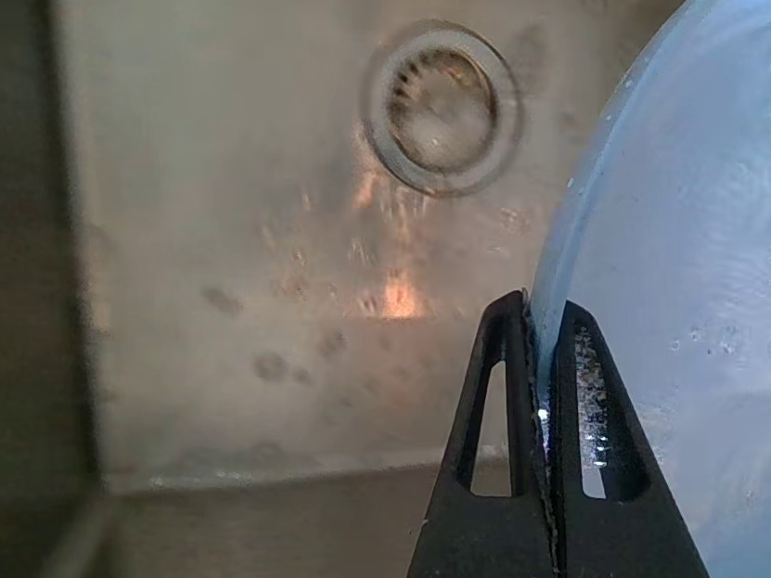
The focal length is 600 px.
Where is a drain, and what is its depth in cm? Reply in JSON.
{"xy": [439, 94], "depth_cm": 42.7}
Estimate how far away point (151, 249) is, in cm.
38.7
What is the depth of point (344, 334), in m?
0.44
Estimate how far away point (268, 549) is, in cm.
37.5
